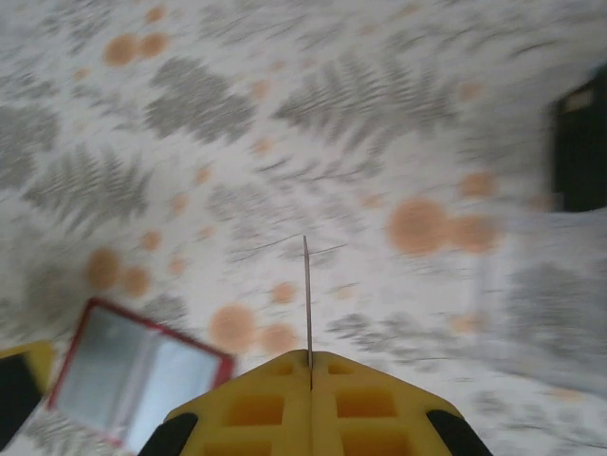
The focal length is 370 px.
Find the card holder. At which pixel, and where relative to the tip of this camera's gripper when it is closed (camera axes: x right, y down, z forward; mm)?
(133, 379), offset (-153, 97, 229)

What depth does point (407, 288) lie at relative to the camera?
283 millimetres

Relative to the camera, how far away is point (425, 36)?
320 millimetres

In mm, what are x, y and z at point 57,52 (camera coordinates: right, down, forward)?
(-289, -203, 426)

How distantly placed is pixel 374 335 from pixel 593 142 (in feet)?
0.622

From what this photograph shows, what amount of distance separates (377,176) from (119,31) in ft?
1.101

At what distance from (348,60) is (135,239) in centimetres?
25.9

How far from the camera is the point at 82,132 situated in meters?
0.392

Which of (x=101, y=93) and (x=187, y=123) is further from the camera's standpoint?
(x=101, y=93)

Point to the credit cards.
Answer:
(307, 294)

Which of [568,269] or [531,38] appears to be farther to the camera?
[531,38]

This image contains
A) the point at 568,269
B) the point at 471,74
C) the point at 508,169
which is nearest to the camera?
the point at 568,269

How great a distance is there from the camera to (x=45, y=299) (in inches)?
14.22

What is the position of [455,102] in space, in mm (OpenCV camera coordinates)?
(123, -103, 303)

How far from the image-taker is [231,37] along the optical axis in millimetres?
370

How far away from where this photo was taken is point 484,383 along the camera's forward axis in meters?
0.258

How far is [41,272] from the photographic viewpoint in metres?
0.369

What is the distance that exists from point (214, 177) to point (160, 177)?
58 millimetres

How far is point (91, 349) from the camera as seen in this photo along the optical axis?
338 millimetres
